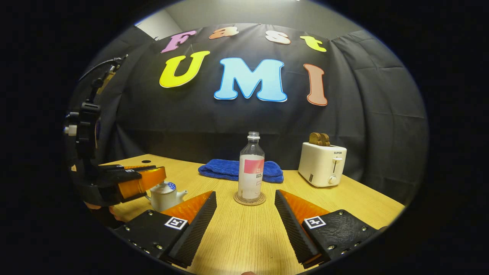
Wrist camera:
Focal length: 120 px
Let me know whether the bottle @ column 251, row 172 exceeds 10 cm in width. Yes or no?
no
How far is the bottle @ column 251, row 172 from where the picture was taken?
24.8 cm
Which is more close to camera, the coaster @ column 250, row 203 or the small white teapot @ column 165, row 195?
the small white teapot
